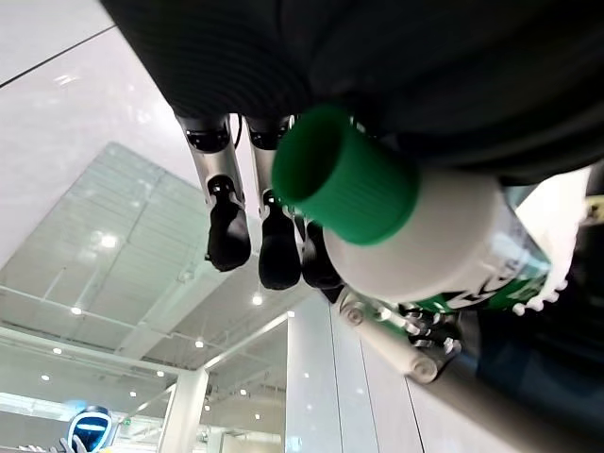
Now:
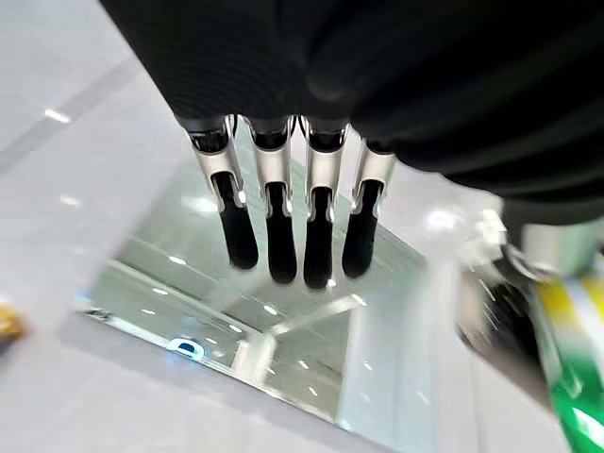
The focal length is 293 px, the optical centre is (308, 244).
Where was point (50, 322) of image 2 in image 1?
out of view
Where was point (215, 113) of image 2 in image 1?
on the gripper
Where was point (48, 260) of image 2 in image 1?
out of view
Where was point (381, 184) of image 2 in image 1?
moved
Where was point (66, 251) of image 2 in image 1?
out of view
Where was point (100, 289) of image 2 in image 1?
out of view
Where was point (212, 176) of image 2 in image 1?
on the gripper
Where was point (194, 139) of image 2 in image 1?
on the gripper
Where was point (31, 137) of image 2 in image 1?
out of view
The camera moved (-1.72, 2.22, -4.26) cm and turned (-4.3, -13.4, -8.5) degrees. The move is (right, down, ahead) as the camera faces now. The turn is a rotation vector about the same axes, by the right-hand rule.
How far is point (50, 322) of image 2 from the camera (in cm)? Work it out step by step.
In image 1: out of view, so can't triangulate
Depth by eye ≈ 40.8 cm
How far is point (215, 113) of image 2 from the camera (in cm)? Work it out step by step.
In image 1: it moves with the camera, so can't triangulate
Depth by eye ≈ 7.1 cm
